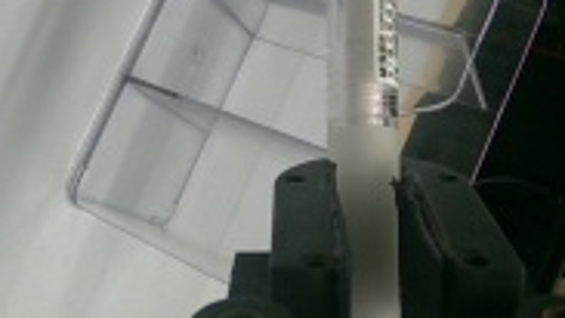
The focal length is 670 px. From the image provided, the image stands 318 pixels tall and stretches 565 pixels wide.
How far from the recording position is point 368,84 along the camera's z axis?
0.300ft

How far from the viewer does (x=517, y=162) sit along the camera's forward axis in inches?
65.45

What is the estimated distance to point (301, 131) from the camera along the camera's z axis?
32.4 centimetres

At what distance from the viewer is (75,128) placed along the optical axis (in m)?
0.201

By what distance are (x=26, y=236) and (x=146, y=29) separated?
0.072 m

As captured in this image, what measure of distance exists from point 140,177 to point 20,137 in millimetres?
55

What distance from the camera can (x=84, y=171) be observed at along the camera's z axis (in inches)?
8.22

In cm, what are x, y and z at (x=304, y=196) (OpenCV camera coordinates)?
(0.3, 0.5, 8.4)

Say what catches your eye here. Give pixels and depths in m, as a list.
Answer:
- frosted pen (368, 72): 0.091 m

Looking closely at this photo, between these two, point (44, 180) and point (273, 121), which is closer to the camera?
point (44, 180)

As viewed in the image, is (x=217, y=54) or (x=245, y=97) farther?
(x=245, y=97)

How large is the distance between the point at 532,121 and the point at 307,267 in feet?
5.665

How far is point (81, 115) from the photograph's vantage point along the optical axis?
0.201 m

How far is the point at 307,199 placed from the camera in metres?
0.082

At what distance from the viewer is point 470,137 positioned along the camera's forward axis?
0.718 feet

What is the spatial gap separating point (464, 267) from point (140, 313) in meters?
0.217

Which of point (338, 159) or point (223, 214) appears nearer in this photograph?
point (338, 159)

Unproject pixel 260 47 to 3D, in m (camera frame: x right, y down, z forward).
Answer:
(-0.008, -0.044, 0.269)
